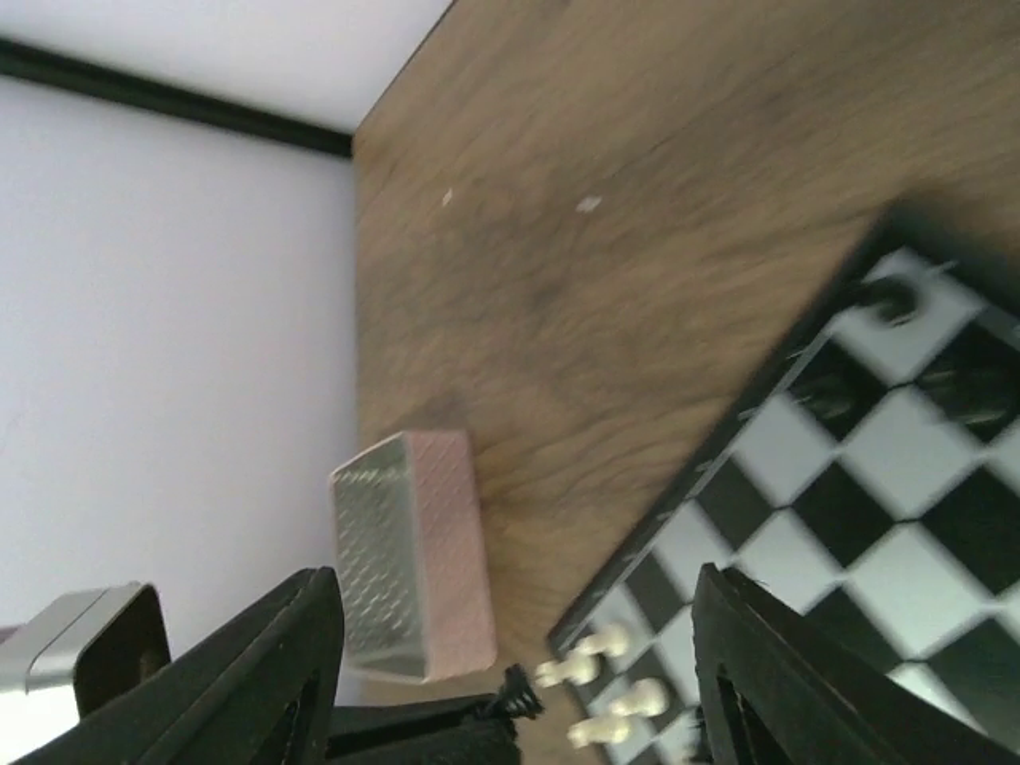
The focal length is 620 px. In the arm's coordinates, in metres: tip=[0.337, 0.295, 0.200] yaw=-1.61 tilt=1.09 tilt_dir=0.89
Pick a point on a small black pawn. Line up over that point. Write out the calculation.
Small black pawn: pixel (890, 295)
Spot straight below the gripper: (986, 535)
Offset right in the image ≈ -0.020 m
Offset up in the image ≈ 0.077 m
Image right, in the arm's axes = (cos(yaw), sin(yaw)) = (cos(-1.61), sin(-1.61)) = (-0.039, -0.999)
Image up, in the arm's axes = (-sin(yaw), cos(yaw)) = (0.999, -0.039)
Move = offset right · image right + offset up · image up = -0.020 · (-0.039, -0.999) + 0.077 · (0.999, -0.039) = (0.078, 0.017) m
Goal = tip + move = (0.337, 0.295) + (0.078, 0.017) = (0.415, 0.312) m
Distance to move = √(0.078² + 0.017²) = 0.080 m
Already lined up (within 0.02 m)? 0.080 ≥ 0.02, so no
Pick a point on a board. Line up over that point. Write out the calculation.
Board: pixel (855, 482)
Spot straight below the gripper: (986, 535)
Offset right in the image ≈ -0.039 m
Offset up in the image ≈ 0.014 m
Image right, in the arm's axes = (cos(yaw), sin(yaw)) = (cos(-1.61), sin(-1.61)) = (-0.039, -0.999)
Image up, in the arm's axes = (-sin(yaw), cos(yaw)) = (0.999, -0.039)
Move = offset right · image right + offset up · image up = -0.039 · (-0.039, -0.999) + 0.014 · (0.999, -0.039) = (0.016, 0.038) m
Goal = tip + move = (0.337, 0.295) + (0.016, 0.038) = (0.353, 0.333) m
Distance to move = √(0.016² + 0.038²) = 0.041 m
Already lined up (within 0.02 m)? 0.041 ≥ 0.02, so no
